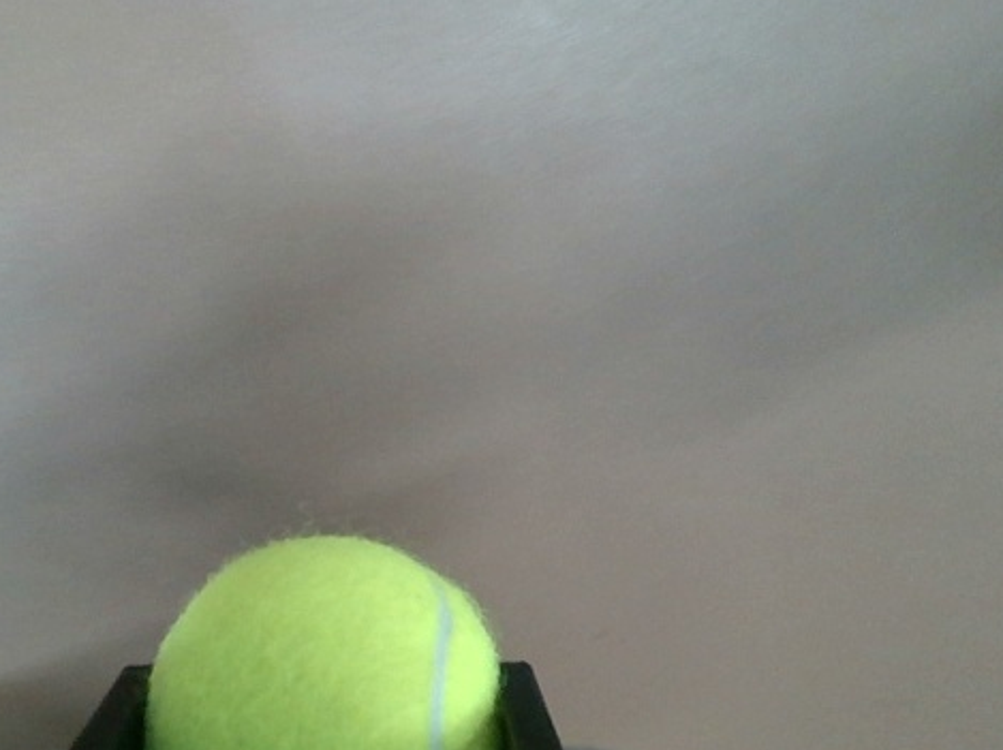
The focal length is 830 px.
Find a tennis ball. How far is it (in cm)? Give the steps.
Pixel: (326, 680)
Opposite edges: (148, 721), (495, 721)
Size in the image = 495 − 148 = 347 px
Actual size ≈ 5.5 cm
Distance = focal length × actual size / size in the image = 830 × 5.5 / 347 = 13.2 cm
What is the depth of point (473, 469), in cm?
29.3
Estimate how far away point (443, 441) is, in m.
0.290
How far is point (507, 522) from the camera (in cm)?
29.9
